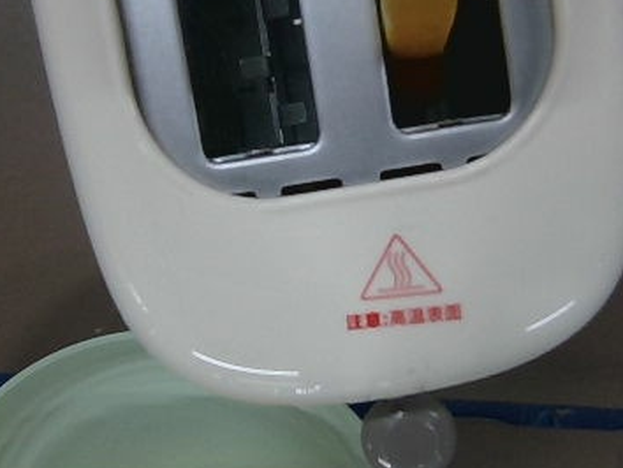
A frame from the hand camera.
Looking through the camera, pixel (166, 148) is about one hundred eighty-one millimetres away.
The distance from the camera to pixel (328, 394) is one hundred eighty-four millimetres.
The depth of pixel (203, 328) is one hundred eighty-two millimetres.
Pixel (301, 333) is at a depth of one hundred eighty millimetres.
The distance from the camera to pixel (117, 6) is one hundred eighty-one millimetres.
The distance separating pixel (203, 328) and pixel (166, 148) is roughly forty millimetres.
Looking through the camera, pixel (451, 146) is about one hundred seventy-eight millimetres away.
